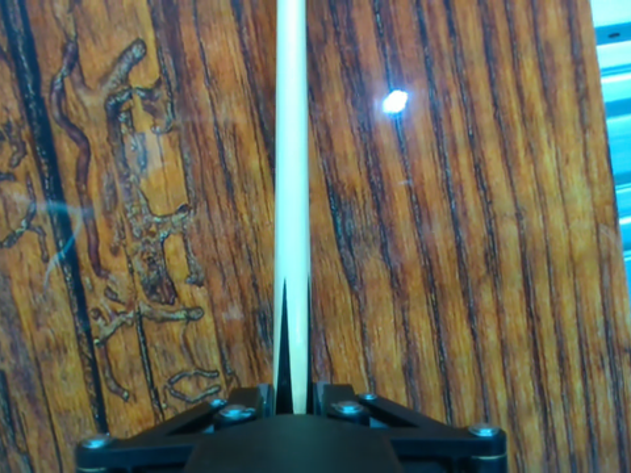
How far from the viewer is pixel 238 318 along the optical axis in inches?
11.79

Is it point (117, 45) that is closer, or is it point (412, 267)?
point (117, 45)

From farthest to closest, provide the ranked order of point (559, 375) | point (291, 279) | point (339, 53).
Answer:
point (559, 375) > point (339, 53) > point (291, 279)

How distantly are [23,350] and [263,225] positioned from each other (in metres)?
0.128

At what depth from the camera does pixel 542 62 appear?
12.29 inches

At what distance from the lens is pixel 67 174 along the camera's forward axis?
270 millimetres

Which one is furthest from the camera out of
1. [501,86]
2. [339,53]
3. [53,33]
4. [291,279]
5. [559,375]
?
[559,375]

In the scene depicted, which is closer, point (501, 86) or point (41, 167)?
point (41, 167)

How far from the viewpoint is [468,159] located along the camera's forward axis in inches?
12.29

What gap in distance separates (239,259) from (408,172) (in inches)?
3.81

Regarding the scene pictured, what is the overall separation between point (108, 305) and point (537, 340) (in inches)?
9.16

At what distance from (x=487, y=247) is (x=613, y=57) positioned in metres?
0.122

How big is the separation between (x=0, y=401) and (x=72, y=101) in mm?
145

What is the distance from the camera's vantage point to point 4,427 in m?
0.283

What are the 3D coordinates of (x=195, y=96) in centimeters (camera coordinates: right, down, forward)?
(-5.6, -6.5, 27.6)

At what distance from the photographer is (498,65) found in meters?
0.307

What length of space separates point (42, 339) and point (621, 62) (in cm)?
33.0

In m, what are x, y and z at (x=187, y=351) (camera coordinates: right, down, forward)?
(-0.064, 0.058, 0.296)

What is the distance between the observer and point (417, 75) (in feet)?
0.979

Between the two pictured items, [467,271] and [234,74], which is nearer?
[234,74]

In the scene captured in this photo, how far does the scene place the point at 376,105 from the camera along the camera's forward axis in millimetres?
296

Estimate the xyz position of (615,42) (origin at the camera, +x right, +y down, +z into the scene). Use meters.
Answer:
(0.161, -0.104, 0.322)

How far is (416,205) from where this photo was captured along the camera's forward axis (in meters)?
0.310
